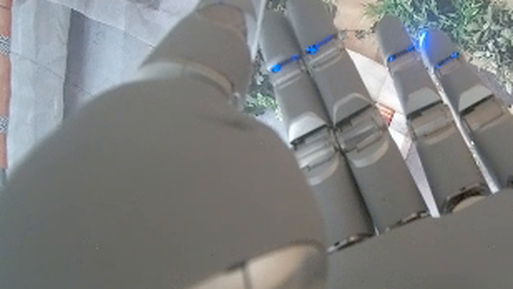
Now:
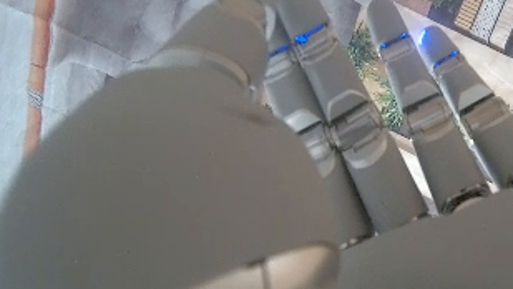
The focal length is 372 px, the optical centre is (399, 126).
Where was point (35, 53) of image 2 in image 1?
out of view
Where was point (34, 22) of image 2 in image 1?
out of view
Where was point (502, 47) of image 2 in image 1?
out of view
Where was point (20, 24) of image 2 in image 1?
out of view
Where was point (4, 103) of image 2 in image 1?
out of view
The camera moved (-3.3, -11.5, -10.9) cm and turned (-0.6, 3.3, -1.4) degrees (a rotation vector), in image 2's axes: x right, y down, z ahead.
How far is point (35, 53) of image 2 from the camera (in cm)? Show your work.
In image 1: out of view, so can't triangulate
Estimated depth ≈ 74.2 cm
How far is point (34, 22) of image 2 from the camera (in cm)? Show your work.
In image 1: out of view, so can't triangulate
Estimated depth ≈ 72.5 cm
